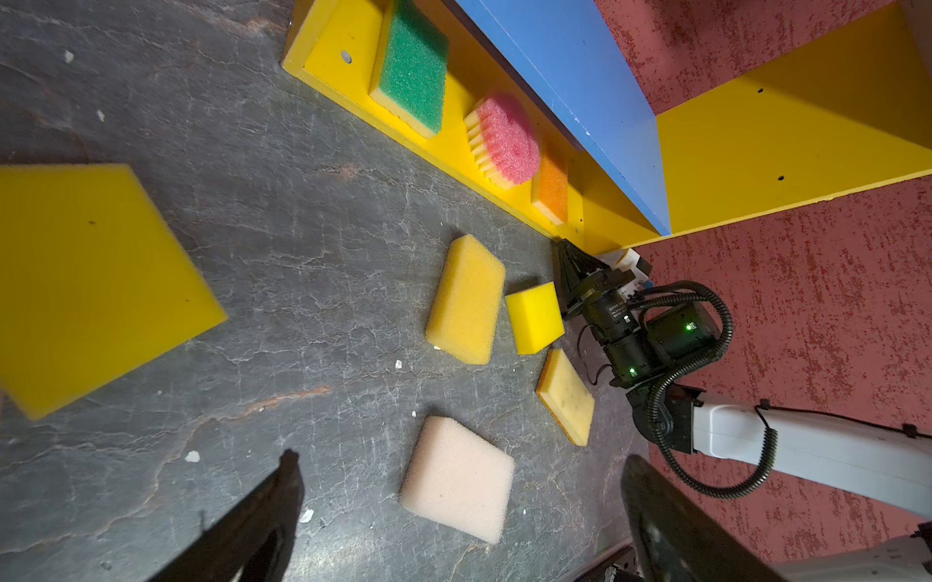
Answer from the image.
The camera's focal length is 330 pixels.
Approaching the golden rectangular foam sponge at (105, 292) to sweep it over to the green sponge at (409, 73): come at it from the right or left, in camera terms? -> left
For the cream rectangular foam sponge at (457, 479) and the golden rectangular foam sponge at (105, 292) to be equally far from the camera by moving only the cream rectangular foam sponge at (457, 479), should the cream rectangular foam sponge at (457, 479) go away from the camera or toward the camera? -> toward the camera
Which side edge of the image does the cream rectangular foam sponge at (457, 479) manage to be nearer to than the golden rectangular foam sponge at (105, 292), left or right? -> right
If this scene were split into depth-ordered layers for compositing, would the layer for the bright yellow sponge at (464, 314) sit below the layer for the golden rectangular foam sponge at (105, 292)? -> yes
